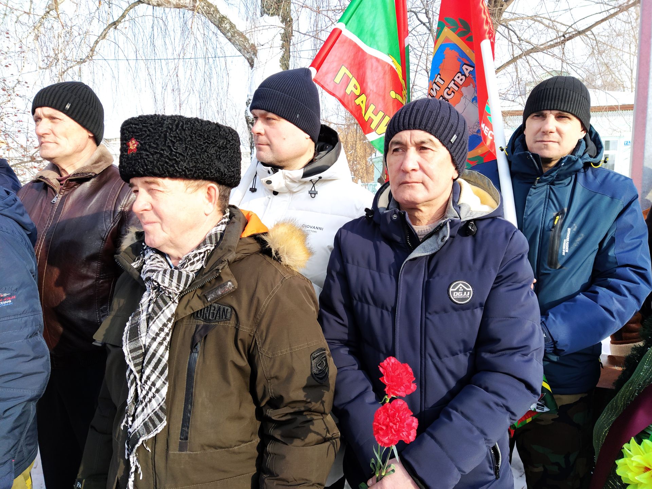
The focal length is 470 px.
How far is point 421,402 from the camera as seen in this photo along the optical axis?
1593 mm

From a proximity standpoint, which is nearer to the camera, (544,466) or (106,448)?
(106,448)

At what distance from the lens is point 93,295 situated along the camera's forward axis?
2.44 meters

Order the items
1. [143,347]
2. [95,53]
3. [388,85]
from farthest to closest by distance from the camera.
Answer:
[95,53] → [388,85] → [143,347]

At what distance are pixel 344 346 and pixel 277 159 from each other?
3.73 feet

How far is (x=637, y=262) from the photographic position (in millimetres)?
2074

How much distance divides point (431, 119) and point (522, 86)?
15.8 feet

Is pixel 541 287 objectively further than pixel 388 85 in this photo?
No

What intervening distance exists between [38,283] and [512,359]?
7.55 feet

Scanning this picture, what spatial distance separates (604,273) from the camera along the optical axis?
2143 millimetres

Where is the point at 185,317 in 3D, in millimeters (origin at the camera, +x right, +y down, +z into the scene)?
(-453, 236, 1520)

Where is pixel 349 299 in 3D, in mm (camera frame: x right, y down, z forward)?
(89, 207, 1767)

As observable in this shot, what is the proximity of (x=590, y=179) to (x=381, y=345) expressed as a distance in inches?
54.1

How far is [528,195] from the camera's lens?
90.7 inches

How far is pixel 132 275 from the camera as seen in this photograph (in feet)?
5.41

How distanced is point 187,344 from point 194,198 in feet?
1.63

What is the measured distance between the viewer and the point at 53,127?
267 centimetres

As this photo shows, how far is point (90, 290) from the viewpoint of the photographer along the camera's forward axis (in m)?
2.44

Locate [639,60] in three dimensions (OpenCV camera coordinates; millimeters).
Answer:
(2195, -1288, 3299)

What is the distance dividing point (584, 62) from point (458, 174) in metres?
5.00

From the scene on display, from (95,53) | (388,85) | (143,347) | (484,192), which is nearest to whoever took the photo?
(143,347)

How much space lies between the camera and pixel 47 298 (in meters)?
2.45

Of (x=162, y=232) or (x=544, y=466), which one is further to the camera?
(x=544, y=466)
